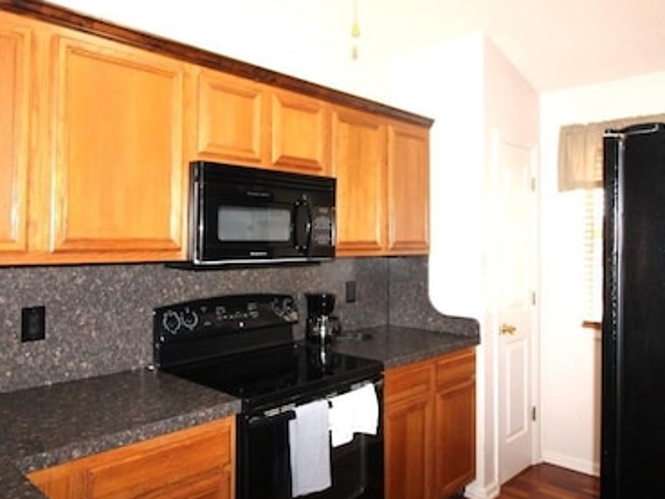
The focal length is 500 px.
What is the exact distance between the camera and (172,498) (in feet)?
5.17

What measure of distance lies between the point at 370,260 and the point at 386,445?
1.20 metres

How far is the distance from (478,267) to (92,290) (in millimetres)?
2069

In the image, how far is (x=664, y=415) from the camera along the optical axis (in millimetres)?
1034

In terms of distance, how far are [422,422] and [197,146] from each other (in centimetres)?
175

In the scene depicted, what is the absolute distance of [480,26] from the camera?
289 cm

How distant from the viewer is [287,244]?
7.37 ft

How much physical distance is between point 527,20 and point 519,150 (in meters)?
0.84

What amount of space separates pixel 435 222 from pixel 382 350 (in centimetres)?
99

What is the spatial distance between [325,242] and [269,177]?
45 centimetres

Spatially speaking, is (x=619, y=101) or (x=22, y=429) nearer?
(x=22, y=429)

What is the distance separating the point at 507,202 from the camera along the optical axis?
323 cm

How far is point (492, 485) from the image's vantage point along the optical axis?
3049 mm

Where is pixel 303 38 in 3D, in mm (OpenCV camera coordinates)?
(-168, -1207, 2817)

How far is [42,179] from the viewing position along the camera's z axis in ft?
5.14

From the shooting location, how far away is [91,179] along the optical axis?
1.68 m

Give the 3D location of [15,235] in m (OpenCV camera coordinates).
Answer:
(-0.98, -0.05, 1.52)

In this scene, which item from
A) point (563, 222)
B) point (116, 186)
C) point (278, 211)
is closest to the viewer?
point (116, 186)

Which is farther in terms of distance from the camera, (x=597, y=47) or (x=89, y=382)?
(x=597, y=47)

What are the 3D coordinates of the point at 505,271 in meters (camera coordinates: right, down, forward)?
(1.10, 0.13, 3.22)

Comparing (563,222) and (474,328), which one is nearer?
(474,328)

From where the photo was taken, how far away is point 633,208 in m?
1.08

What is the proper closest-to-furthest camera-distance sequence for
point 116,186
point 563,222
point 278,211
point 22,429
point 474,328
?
point 22,429
point 116,186
point 278,211
point 474,328
point 563,222
